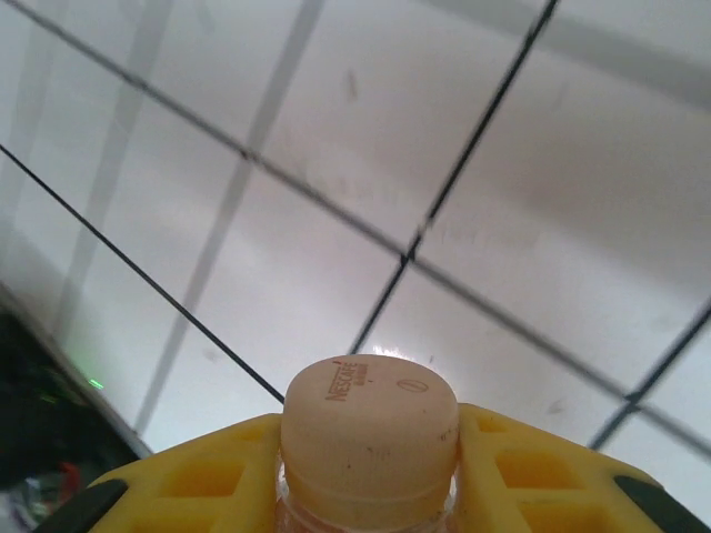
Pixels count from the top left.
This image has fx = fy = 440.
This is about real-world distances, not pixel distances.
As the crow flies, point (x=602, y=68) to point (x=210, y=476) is 172 millimeters.
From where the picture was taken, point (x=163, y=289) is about 262 millimeters away.
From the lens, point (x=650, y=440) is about 155 millimeters away.
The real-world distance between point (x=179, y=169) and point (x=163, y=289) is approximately 72 millimeters.
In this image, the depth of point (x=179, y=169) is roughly 248 millimeters.
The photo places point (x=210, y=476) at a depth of 69 millimeters.
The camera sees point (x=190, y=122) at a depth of 241 millimeters.
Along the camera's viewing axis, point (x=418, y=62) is 181 millimeters out.
